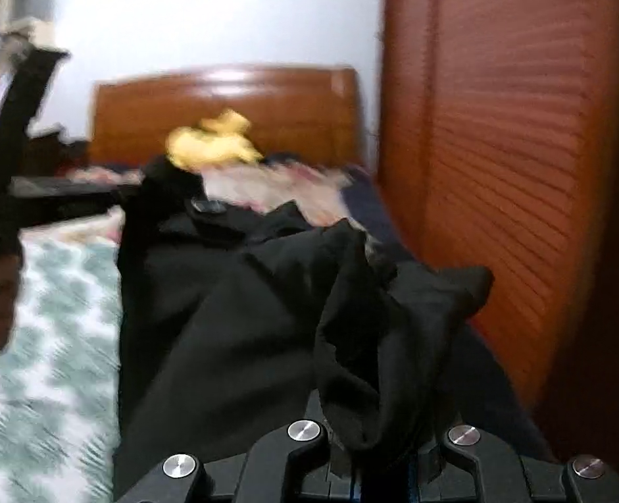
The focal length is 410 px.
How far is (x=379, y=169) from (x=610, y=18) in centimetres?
150.7

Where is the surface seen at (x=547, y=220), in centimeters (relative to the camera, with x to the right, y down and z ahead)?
(30.8, -4.1, 46.1)

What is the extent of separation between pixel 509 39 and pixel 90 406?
845 mm

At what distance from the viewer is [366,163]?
2129 mm

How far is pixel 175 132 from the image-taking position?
6.424 feet

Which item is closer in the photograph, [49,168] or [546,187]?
[546,187]

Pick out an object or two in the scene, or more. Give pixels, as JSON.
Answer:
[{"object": "black garment", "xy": [233, 310]}, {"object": "leaf-print bed", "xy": [29, 403]}]

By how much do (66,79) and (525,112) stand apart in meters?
2.439

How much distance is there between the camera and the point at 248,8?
1.860 m

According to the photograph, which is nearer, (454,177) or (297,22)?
(454,177)

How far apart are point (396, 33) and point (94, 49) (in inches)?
66.76

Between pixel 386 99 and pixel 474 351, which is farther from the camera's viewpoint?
pixel 386 99

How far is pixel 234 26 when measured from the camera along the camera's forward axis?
1894 mm

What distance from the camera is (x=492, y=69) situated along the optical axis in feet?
1.935

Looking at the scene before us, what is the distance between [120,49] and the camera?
1904 millimetres

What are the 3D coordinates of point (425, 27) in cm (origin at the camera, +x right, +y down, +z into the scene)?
(29.3, -61.0, 94.3)

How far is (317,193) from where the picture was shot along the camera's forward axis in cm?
148.2

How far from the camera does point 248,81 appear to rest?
6.377ft
